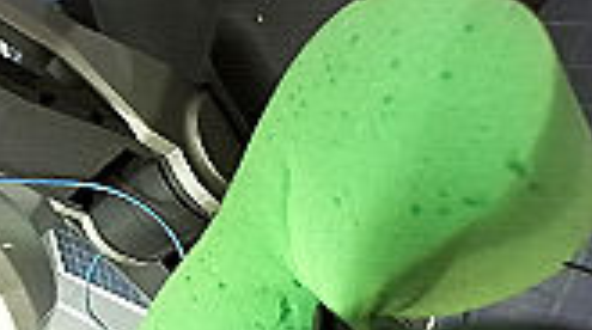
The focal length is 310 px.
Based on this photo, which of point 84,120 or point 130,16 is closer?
point 84,120

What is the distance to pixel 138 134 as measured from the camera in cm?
21.5

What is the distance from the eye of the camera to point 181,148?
224mm

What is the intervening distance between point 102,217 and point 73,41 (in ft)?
0.49

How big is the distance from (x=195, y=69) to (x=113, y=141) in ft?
0.45

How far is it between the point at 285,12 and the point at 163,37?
15.9 centimetres

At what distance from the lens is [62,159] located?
0.754 ft

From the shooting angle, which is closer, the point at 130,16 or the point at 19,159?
the point at 19,159

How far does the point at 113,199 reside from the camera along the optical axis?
0.850 feet

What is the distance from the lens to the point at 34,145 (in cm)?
21.8

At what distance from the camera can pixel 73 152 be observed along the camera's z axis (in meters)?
0.23

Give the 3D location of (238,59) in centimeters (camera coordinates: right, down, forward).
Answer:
(-5.0, -9.2, 27.0)

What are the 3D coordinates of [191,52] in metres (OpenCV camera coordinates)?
(-0.108, -0.117, 0.320)

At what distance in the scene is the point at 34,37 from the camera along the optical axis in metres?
0.20

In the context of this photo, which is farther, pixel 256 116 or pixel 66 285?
pixel 66 285

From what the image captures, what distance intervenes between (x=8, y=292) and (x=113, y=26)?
0.40 meters

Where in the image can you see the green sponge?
(396,166)

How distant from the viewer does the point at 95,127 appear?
0.21m
